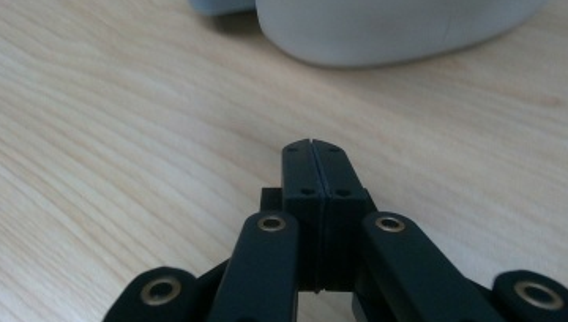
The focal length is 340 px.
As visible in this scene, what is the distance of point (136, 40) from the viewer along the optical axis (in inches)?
7.63

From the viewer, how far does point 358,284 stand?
7.8 cm

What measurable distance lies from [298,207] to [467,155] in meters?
0.113

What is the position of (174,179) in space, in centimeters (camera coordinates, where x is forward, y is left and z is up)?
(15.0, 4.8, -0.8)

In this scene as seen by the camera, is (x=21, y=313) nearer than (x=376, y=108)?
Yes

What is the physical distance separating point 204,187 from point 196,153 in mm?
18

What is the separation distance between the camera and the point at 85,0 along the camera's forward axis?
211 mm

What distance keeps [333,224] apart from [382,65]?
13.0 centimetres

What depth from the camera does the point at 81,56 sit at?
18.7cm

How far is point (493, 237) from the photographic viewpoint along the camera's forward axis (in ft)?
0.453

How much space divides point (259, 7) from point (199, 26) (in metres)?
0.044

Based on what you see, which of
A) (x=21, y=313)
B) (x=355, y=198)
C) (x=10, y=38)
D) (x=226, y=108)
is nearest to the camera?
(x=355, y=198)

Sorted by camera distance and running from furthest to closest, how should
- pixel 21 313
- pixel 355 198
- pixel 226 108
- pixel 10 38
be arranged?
pixel 10 38, pixel 226 108, pixel 21 313, pixel 355 198

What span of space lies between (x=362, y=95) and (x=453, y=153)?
5.1 centimetres

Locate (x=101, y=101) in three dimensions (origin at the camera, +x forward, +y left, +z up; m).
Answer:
(0.171, 0.093, 0.030)

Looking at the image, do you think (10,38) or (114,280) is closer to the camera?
(114,280)

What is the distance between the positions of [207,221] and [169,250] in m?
0.018

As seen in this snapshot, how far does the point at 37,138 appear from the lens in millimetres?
160

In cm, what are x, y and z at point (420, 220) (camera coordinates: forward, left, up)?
(14.1, -5.5, -2.4)

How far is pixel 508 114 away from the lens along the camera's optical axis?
16.8cm

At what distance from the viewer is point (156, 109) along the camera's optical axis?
16.9 cm

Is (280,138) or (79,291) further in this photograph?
(280,138)

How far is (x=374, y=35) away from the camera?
0.164 metres
